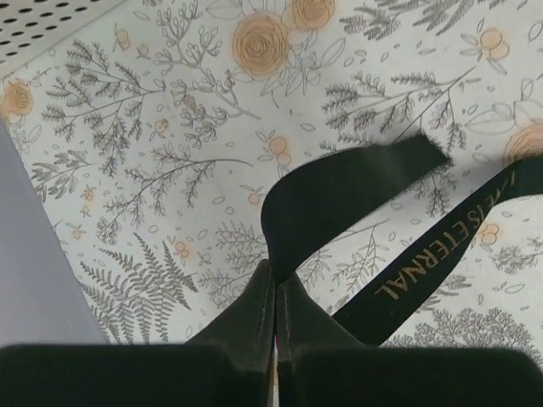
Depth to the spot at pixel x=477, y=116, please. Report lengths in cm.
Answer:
23.2
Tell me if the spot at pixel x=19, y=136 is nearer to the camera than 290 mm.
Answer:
no
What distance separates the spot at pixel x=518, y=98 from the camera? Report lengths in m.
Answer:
0.223
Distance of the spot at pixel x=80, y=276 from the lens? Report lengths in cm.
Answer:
37.6
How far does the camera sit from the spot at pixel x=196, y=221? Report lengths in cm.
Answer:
31.7
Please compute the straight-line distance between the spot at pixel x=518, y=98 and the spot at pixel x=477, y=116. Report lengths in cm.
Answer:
2.2
